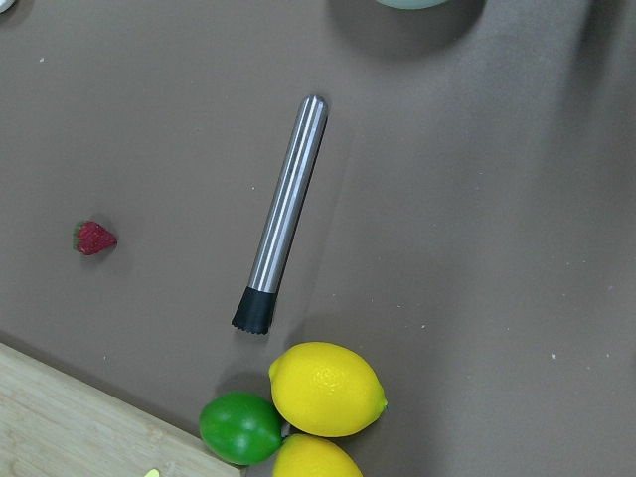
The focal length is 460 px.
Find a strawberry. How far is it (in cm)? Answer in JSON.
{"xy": [91, 238], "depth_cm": 42.4}
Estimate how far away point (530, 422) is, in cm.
34.7
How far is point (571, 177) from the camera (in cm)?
35.2
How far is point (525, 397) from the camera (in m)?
0.35
